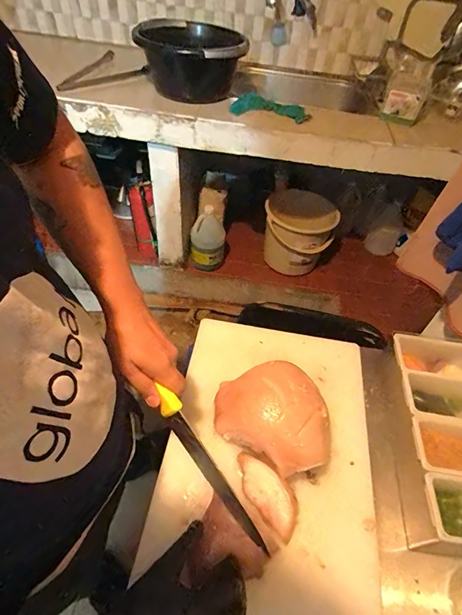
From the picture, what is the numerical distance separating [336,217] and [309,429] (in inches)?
45.37

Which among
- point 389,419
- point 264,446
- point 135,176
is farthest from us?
point 135,176

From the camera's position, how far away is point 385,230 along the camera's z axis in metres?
1.596

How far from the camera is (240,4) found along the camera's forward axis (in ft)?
4.221

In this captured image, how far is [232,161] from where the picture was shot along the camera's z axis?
1.686 m

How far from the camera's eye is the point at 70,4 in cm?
133.8

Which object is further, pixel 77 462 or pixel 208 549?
pixel 208 549

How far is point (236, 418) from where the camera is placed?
483 mm

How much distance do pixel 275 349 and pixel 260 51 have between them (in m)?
1.327

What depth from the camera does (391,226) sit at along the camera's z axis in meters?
1.561

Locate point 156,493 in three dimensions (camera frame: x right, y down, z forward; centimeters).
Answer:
(-9.9, 24.8, 46.5)

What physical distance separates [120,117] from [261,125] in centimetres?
43.2

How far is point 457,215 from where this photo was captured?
0.599 metres

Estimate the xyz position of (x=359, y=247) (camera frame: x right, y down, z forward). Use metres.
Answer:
(0.643, -0.300, 1.720)

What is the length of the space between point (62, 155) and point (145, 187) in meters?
0.989

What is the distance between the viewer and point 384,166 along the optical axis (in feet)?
3.423

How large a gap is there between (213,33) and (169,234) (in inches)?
26.52

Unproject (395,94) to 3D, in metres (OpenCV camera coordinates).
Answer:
(0.493, -0.639, 1.029)

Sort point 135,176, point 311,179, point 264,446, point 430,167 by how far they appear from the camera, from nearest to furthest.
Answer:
point 264,446, point 430,167, point 135,176, point 311,179

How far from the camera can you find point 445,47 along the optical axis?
3.929ft

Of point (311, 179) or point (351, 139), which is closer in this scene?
point (351, 139)

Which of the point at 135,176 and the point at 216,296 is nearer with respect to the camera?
the point at 135,176

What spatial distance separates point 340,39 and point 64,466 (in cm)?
163.2
